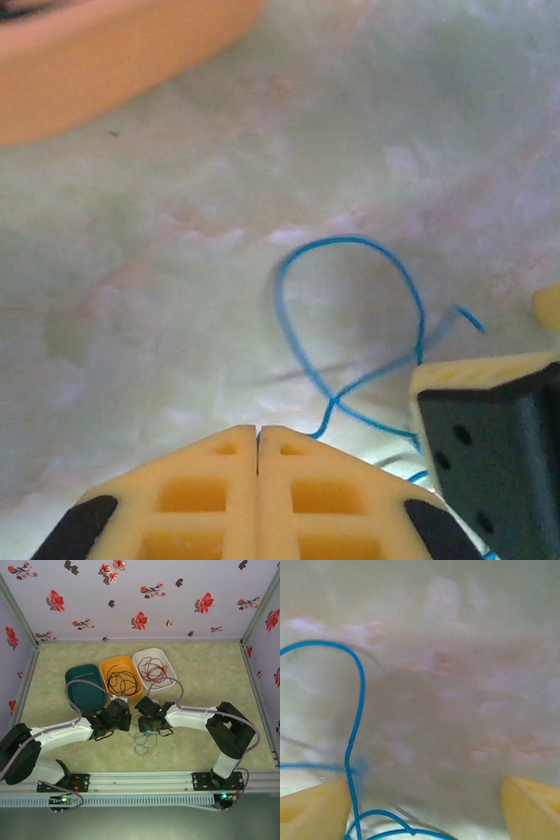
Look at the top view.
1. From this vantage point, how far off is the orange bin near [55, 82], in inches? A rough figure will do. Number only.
5
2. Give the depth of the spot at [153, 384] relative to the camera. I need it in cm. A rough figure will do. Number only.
15
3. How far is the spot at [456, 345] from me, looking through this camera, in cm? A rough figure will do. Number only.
18
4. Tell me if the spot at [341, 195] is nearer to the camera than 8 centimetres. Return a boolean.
False
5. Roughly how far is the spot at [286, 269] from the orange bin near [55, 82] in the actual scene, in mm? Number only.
94
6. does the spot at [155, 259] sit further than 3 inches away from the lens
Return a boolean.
True
